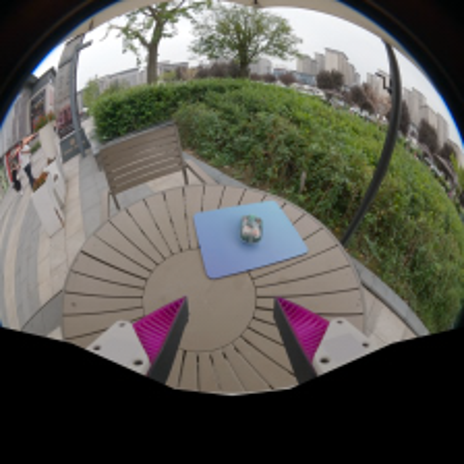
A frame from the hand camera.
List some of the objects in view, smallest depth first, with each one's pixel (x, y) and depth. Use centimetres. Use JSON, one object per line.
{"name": "blue mouse pad", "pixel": [222, 253], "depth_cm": 42.6}
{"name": "small glass jar", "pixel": [251, 230], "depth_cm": 44.0}
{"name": "brown slatted chair", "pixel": [139, 158], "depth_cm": 86.1}

